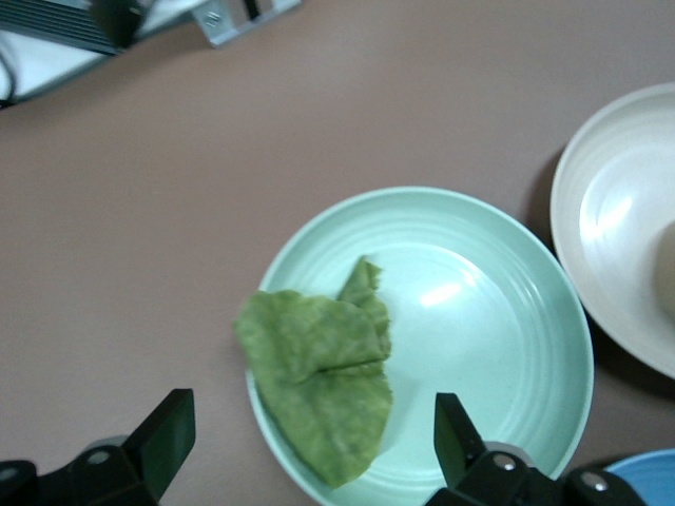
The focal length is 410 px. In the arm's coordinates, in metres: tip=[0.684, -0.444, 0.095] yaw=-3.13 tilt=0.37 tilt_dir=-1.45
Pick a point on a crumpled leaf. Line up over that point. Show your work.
Crumpled leaf: at (322, 364)
Going straight down, the gripper lands at: (329, 401)
Offset right in the image ≈ -0.004 m
Offset up in the image ≈ 0.020 m
Image right, in the arm's axes = (cos(yaw), sin(yaw)) = (cos(-3.13), sin(-3.13)) = (-1.000, -0.012)
Image up, in the arm's axes = (-sin(yaw), cos(yaw)) = (0.012, -1.000)
Move = offset right * image right + offset up * image up = -0.004 * (-1.000, -0.012) + 0.020 * (0.012, -1.000) = (0.004, -0.020) m
Goal = tip + move = (0.684, -0.444) + (0.004, -0.020) = (0.688, -0.464) m
Distance to move = sqrt(0.004^2 + (-0.020)^2) = 0.02040 m
Lined up before the move (within 0.02 m)? 0.02040 >= 0.02, so no
